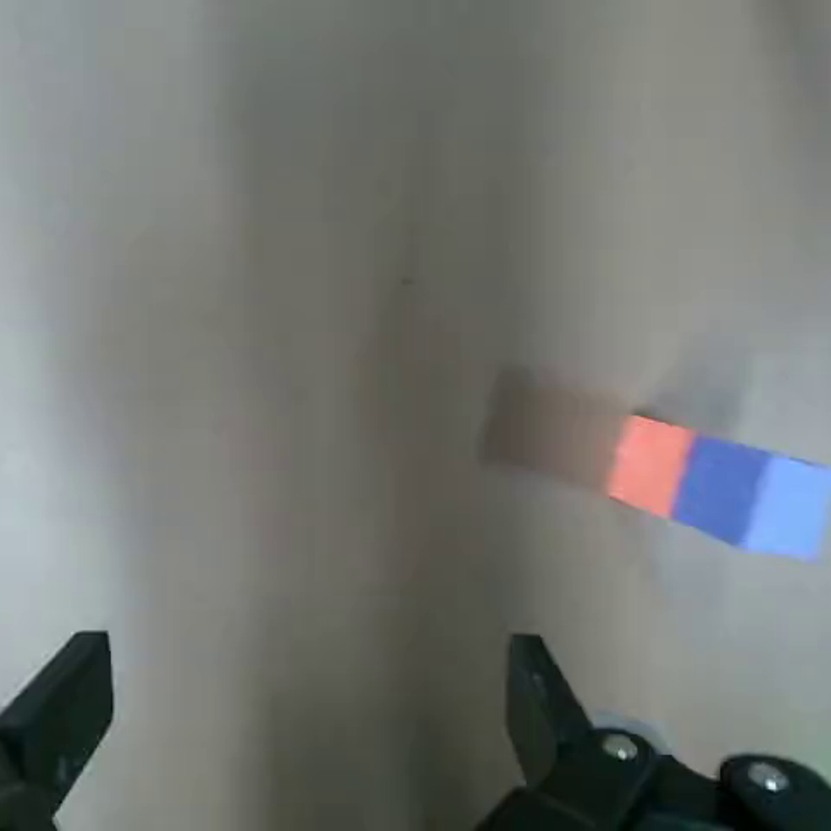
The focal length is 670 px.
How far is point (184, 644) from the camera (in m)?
0.424
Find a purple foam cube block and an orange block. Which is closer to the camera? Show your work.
Purple foam cube block: at (798, 489), depth ≈ 40.1 cm
Orange block: at (651, 450), depth ≈ 47.5 cm
Compare the depths: 40.1 < 47.5
Answer: purple foam cube block
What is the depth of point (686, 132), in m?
0.466
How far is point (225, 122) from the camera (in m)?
0.371
